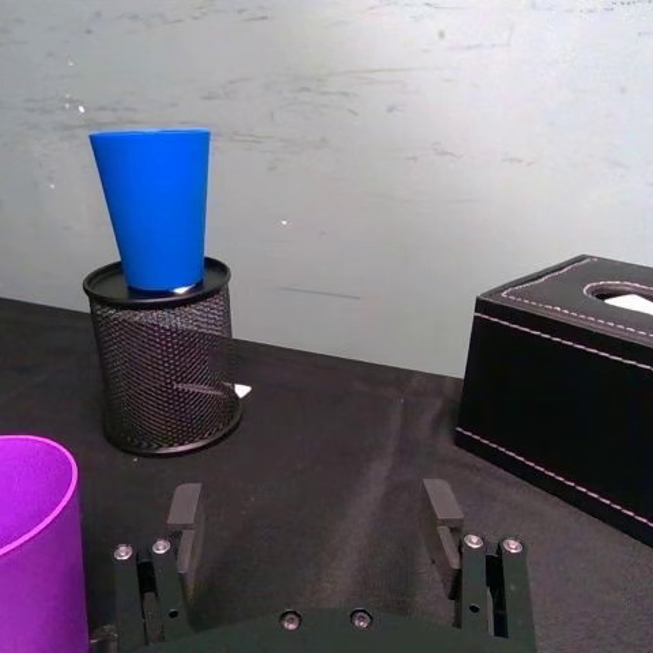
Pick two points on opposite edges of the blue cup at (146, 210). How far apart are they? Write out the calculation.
True size ≈ 5.0 cm
Edge pixels: (109, 210), (204, 210)
Apparent size = 204 − 109 = 95 px
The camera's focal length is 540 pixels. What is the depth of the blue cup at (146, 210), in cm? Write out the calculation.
Distance from the camera = focal length × true size / apparent size = 540 × 5.0 / 95 = 28.4 cm
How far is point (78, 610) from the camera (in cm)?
17.9
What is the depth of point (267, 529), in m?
0.26
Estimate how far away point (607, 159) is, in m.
0.52
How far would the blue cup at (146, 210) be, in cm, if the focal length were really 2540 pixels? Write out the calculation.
Distance from the camera = focal length × true size / apparent size = 2540 × 5.0 / 95 = 133.7 cm
